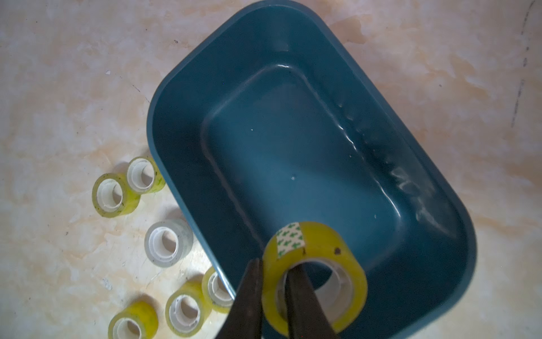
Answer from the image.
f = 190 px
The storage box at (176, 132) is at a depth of 7.0 inches.
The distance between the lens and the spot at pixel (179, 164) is 6.6 inches.
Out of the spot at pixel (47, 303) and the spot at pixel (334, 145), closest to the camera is the spot at pixel (334, 145).
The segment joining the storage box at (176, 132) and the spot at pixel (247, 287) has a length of 5.9 inches.
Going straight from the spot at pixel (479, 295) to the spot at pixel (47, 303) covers 19.3 inches.
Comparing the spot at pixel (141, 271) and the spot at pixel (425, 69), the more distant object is the spot at pixel (141, 271).
